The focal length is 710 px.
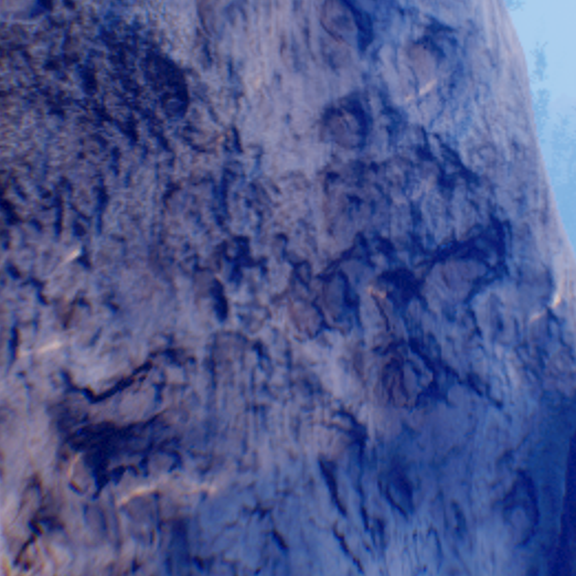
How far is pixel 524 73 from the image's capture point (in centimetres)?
682

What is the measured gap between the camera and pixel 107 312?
4.35 metres

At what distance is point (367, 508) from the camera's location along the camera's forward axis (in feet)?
18.4

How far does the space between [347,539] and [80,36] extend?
3777 millimetres

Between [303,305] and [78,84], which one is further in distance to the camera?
[303,305]

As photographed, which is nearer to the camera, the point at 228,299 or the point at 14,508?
the point at 14,508

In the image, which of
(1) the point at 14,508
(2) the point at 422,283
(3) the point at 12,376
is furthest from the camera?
(2) the point at 422,283

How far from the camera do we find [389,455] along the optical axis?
584cm

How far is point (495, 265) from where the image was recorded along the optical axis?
612 cm

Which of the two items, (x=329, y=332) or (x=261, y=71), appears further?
(x=329, y=332)

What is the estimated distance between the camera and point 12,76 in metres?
3.73

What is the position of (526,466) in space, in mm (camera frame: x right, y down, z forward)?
(2033, 1467, 6110)

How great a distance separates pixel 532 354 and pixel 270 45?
11.6ft

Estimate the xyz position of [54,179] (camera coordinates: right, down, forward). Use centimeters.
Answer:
(-121, -61, 404)

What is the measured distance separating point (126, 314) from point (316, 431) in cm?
175

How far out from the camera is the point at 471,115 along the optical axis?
584 centimetres

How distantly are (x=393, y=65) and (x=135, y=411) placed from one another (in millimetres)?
3229

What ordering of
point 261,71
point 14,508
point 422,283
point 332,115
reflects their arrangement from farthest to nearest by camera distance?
1. point 422,283
2. point 332,115
3. point 261,71
4. point 14,508

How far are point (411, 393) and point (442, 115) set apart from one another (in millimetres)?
2291

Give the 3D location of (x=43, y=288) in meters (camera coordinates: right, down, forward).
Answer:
(-1.24, -0.05, 4.12)

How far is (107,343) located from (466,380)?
9.92 feet

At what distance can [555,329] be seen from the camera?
20.8 ft

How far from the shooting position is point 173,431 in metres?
4.81
